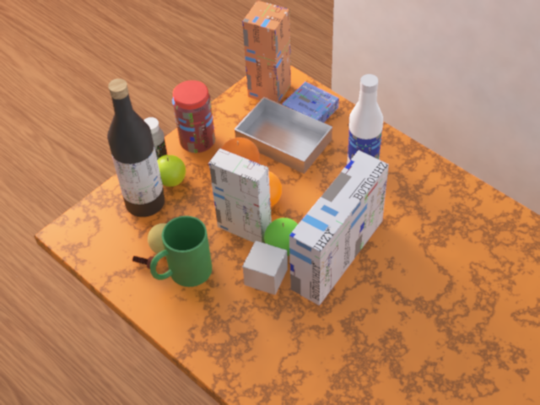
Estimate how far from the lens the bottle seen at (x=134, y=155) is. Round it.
1.5 meters.

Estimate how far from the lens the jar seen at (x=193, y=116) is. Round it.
1.6 meters.

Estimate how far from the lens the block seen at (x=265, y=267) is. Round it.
1.5 meters.

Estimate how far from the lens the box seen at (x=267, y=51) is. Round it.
1.7 meters.

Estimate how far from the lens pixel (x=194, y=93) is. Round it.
1.6 meters.

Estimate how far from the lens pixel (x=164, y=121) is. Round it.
3.1 meters.

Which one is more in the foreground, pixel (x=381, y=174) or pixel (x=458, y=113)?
Pixel (x=381, y=174).

